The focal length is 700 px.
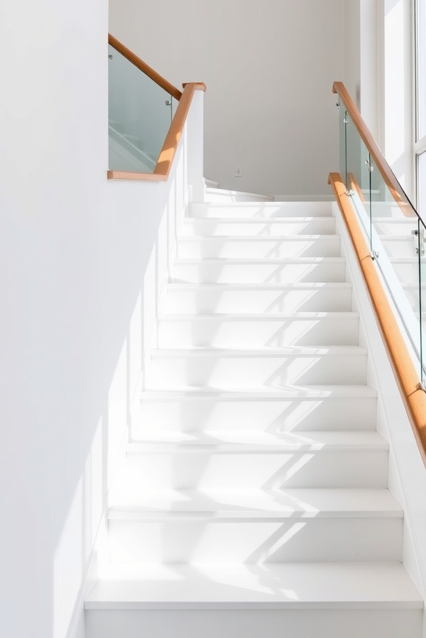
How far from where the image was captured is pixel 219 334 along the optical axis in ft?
12.5

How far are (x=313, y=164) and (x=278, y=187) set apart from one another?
44 cm

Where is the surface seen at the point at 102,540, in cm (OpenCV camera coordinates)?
(-42, 84, 274)

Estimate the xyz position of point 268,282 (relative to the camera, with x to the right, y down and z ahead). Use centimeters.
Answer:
(34, -22, 423)

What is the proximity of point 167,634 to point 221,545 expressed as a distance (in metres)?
0.40

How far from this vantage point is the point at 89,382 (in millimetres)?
2571

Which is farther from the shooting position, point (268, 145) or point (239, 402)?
point (268, 145)

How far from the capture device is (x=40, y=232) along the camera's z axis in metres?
2.06

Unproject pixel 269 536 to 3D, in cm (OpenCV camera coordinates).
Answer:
(22, 83, 274)

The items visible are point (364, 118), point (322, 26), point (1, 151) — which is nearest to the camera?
point (1, 151)

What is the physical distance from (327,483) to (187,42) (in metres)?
5.62

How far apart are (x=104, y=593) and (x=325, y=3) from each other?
6.36m

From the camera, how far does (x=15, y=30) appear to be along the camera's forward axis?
184cm

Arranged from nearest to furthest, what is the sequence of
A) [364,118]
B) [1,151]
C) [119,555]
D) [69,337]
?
[1,151] < [69,337] < [119,555] < [364,118]

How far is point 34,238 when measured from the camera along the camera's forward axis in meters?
2.01

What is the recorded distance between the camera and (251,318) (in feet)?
12.5

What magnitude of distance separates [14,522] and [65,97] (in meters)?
1.33

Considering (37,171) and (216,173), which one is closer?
(37,171)

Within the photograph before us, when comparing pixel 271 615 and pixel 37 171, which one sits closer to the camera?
pixel 37 171

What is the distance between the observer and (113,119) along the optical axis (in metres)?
4.12

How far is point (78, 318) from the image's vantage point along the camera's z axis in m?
2.43

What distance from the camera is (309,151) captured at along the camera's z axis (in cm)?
720

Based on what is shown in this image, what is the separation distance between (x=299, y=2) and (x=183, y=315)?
185 inches
